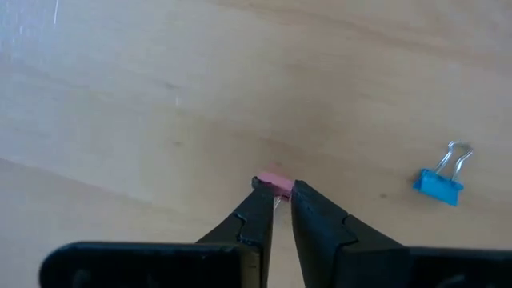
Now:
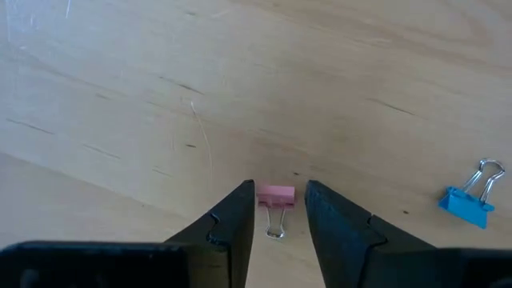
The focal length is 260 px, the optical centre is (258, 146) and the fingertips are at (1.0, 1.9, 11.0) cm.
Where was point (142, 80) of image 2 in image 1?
[138, 85]
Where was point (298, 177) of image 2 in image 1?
[288, 168]
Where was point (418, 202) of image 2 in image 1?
[396, 185]
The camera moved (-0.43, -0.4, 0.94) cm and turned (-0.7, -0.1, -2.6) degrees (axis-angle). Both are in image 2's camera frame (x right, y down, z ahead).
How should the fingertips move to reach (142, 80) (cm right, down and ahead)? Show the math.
Same point in image 1: (138, 85)
Lens distortion: small
Corrected for the turn = (138, 85) rotated by (0.7, 0.1, 2.6) degrees = (141, 76)
Shift in y = 76 - 80 = -4 px, too small to triangulate
Estimated depth: about 10.6 cm
Right of the camera = (x - centre x) * depth / focal length = (142 - 258) * 10.6 / 260 = -4.7 cm
Down from the camera = (y - centre y) * depth / focal length = (80 - 146) * 10.6 / 260 = -2.7 cm
Offset = (right, down, depth) - fingertips = (-4.7, -2.7, 10.6) - (1.0, 1.9, 11.0) = (-5.7, -4.6, -0.4) cm
Would closing now pinch that exact spot? no
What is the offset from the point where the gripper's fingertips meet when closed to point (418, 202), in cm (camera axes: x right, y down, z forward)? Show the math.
Same point in image 1: (396, 185)
Lens distortion: small
Corrected for the turn = (396, 185) rotated by (0.7, 0.1, 2.6) degrees = (394, 188)
Shift in x = 394 - 418 = -24 px
Pixels from centre = 394 - 258 = 136 px
Depth = (focal length * move right - pixels from centre * move ahead) / shift = (260 * (-0.43) - 136 * 0.94) / (-24) = (-111.8 - 127.84) / (-24) = -239.64 / (-24) = 10.0 cm
Right of the camera = (x - centre x) * depth / focal length = (418 - 258) * 10.0 / 260 = 6.2 cm
Down from the camera = (y - centre y) * depth / focal length = (202 - 146) * 10.0 / 260 = 2.2 cm
Offset = (right, down, depth) - fingertips = (6.2, 2.2, 10.0) - (1.0, 1.9, 11.0) = (5.2, 0.3, -1.0) cm
Would closing now pinch that exact spot? no
